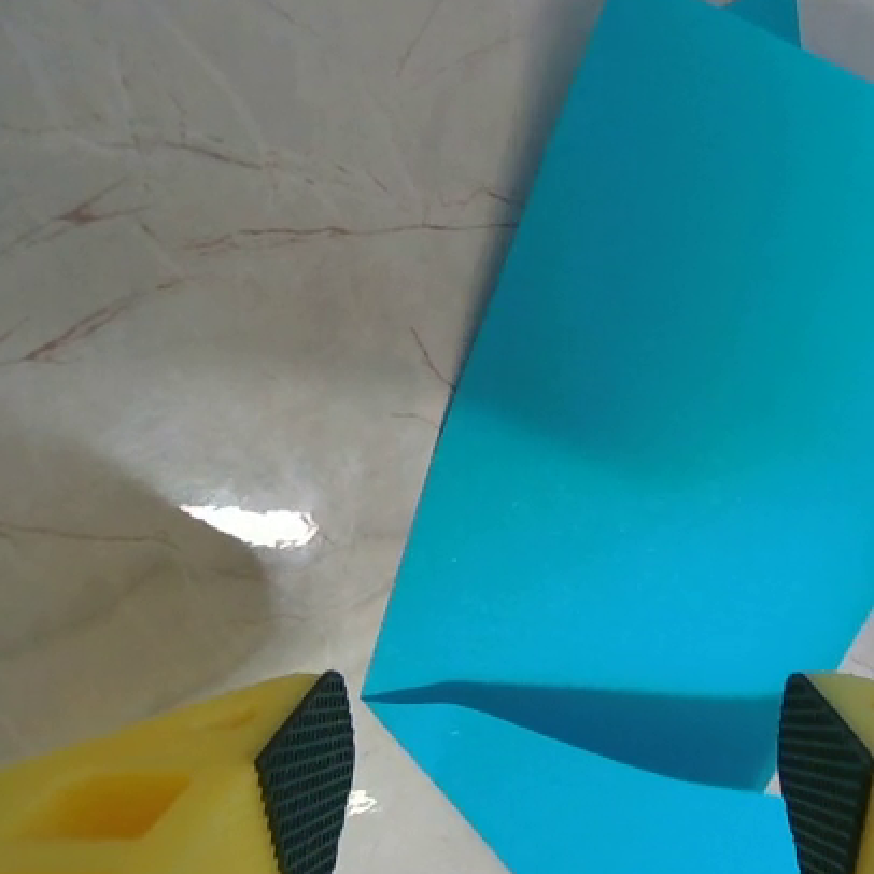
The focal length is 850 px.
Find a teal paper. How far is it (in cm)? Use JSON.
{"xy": [776, 285], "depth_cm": 11.7}
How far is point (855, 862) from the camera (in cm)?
7.2
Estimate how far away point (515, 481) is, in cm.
10.9
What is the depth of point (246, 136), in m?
0.074
